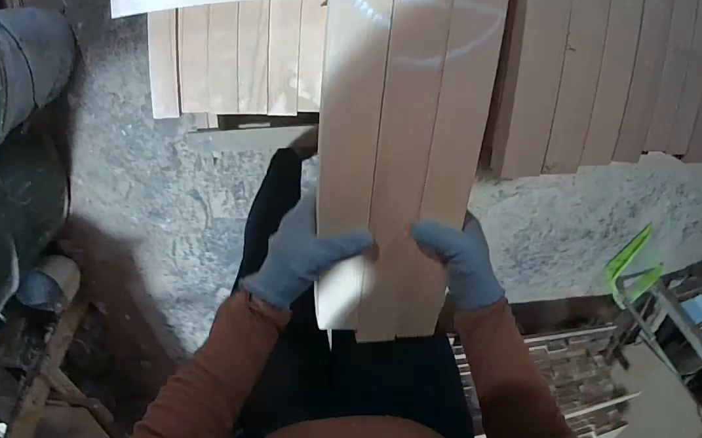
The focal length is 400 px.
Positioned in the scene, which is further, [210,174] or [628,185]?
[628,185]

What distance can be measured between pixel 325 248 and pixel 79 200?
42.83 inches

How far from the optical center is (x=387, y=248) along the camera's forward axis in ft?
1.231

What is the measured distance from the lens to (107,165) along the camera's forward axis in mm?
1002

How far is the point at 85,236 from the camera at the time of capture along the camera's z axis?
1119 mm

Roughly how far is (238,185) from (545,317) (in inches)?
49.42

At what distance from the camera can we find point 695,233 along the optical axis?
1.372 m

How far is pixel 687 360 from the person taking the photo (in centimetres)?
185.6

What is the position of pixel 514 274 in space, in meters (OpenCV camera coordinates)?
(0.584, 0.208, 1.352)

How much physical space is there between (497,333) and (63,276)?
1.350m

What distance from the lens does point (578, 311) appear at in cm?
150.0

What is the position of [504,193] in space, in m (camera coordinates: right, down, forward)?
(0.461, -0.075, 1.144)

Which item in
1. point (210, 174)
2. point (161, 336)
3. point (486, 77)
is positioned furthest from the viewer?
point (161, 336)

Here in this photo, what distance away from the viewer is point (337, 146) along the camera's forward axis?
0.316 m

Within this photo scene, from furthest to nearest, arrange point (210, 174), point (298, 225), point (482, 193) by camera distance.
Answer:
1. point (482, 193)
2. point (210, 174)
3. point (298, 225)

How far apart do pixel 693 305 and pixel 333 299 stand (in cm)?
196.9

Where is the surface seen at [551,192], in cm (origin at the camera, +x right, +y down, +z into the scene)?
(62.8, -7.8, 115.1)

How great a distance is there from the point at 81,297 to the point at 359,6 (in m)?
1.408

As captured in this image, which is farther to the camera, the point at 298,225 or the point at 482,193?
the point at 482,193

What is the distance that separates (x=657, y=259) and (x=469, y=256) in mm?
1580

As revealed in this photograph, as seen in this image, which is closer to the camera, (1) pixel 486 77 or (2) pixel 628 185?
(1) pixel 486 77

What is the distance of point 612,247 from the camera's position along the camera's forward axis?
133.1 centimetres

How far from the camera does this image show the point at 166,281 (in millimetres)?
1251
